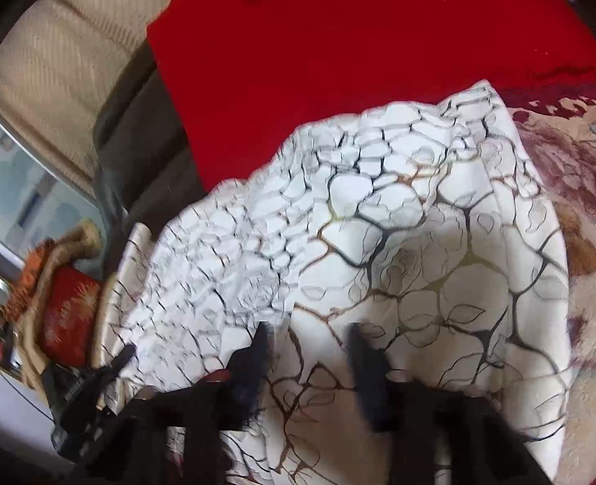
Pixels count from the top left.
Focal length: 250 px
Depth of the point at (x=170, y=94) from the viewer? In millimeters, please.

416 mm

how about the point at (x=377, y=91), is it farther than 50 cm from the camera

No

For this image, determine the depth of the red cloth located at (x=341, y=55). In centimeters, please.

30.0 cm

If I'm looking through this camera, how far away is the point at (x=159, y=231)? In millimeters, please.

597 mm

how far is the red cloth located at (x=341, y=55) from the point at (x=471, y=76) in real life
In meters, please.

0.192 m

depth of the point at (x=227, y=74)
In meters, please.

0.369 m

